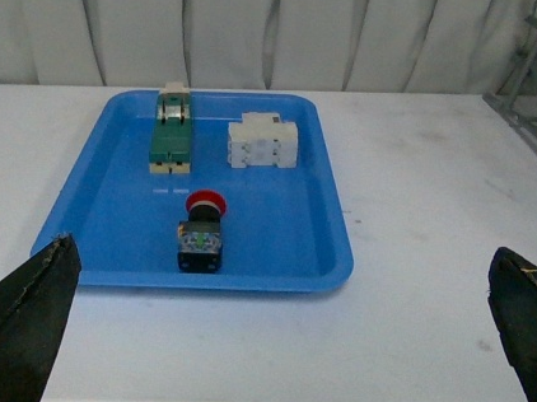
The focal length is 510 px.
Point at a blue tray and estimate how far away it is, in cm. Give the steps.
Pixel: (285, 239)
Endpoints: (64, 186), (336, 194)
Apparent size = sqrt((336 - 64)^2 + (194 - 186)^2) = 272 px
Actual size ≈ 26.1 cm
Depth = focal length * actual size / apparent size = 510 * 26.1 / 272 = 48.9 cm
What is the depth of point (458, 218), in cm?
50.7
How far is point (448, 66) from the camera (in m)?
0.700
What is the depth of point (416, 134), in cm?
65.1
